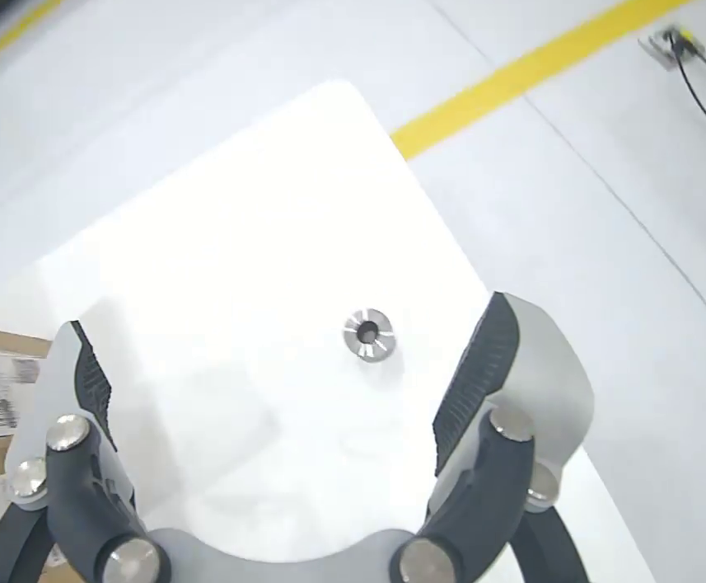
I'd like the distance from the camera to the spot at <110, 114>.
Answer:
Approximately 129.0cm.
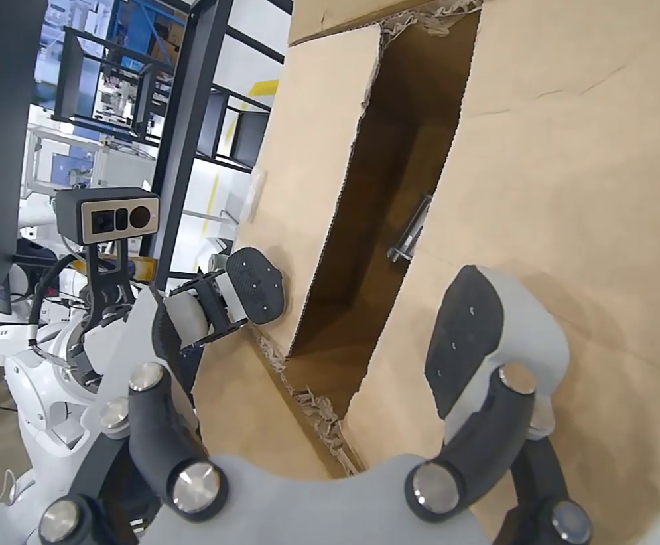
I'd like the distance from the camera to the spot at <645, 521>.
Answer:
Approximately 7.9cm.
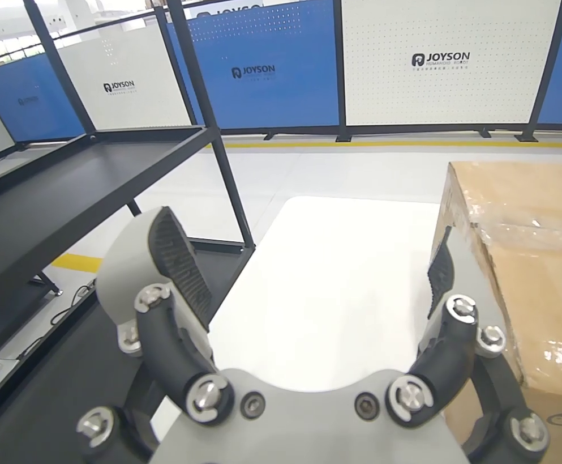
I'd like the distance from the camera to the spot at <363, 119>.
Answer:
Approximately 212.8cm.
